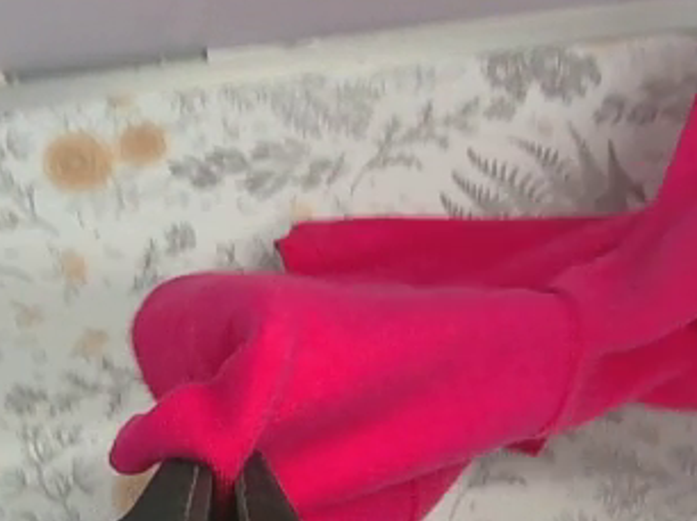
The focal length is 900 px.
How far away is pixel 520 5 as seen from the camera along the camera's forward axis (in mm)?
636

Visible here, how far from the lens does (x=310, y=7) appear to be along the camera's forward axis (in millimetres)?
576

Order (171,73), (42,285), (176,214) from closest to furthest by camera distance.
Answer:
(42,285) → (176,214) → (171,73)

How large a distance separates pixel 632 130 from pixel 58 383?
15.78 inches

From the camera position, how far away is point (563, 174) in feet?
1.96

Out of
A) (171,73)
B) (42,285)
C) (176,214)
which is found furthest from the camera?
(171,73)

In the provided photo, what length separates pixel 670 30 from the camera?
0.66 meters

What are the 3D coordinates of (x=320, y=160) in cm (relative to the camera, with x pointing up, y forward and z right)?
(6.0, 56.1, -1.9)

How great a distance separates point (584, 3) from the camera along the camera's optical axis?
0.65 metres

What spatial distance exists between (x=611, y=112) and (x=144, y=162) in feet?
1.01

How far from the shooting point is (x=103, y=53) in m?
0.56

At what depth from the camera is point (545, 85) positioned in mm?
620

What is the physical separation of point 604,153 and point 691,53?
109 mm

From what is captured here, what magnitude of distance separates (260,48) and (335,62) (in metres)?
0.05

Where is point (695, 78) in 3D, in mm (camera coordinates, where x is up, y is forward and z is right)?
(120, 649, 230)

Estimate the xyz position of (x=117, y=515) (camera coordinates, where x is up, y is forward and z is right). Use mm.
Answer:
(-135, 453, -122)

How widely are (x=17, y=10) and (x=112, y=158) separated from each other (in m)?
0.10

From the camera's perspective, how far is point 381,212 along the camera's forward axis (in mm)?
557

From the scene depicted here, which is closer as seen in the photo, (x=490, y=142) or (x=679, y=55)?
(x=490, y=142)

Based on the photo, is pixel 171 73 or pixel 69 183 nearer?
pixel 69 183

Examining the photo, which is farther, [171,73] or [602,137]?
[602,137]

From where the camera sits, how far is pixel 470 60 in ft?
2.02

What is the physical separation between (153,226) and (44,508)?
0.571 feet
